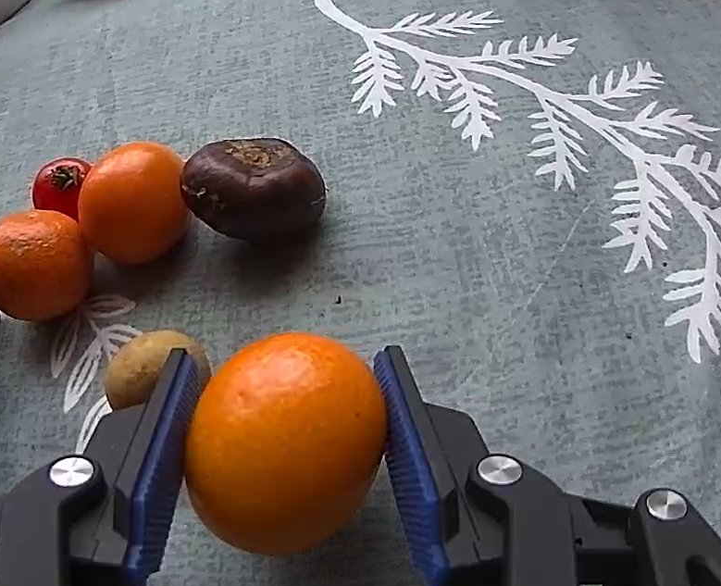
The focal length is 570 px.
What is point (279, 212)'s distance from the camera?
15.9cm

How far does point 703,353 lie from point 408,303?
0.083 metres

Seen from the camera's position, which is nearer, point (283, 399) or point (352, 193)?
point (283, 399)

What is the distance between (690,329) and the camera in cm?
13.5

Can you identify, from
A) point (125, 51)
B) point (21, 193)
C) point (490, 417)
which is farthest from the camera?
point (125, 51)

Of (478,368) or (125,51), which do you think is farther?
(125,51)

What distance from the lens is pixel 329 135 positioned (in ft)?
0.660

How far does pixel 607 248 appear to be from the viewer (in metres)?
0.155

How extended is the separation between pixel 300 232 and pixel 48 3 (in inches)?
13.63

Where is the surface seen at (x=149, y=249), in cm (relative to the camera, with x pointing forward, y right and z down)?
(17.1, -6.6, -1.3)

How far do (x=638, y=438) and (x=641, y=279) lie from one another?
46 mm

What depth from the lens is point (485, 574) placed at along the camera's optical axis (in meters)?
0.071

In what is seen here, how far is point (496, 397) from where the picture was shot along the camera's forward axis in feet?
0.451

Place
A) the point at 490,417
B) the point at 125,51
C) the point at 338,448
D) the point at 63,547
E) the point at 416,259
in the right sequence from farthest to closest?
1. the point at 125,51
2. the point at 416,259
3. the point at 490,417
4. the point at 338,448
5. the point at 63,547

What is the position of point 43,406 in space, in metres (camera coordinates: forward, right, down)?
(0.153, -0.095, 0.038)

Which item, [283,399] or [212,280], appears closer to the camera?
[283,399]

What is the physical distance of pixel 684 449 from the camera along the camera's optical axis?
0.119m

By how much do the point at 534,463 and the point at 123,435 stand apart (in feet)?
0.295

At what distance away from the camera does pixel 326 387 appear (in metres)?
0.100

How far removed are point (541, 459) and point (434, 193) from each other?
8.9cm

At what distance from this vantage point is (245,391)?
3.87 inches

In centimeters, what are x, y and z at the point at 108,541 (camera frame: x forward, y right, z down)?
(6.7, -3.3, 3.5)

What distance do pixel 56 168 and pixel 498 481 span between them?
0.578 ft
